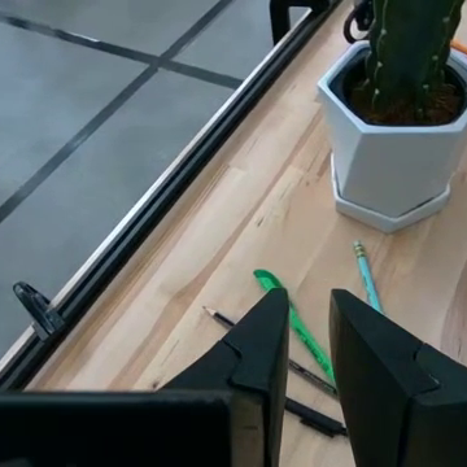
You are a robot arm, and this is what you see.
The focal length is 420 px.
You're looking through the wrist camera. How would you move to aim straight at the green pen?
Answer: Translate 27 millimeters right and 171 millimeters down.
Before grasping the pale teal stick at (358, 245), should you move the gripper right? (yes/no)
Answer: Yes.
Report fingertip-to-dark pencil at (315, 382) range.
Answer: My estimate: 281 millimeters.
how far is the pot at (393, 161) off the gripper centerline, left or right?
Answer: It comes to 89 millimeters right.
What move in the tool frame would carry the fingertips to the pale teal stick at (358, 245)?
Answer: The gripper should go 73 millimeters right, 101 millimeters down and 308 millimeters forward.
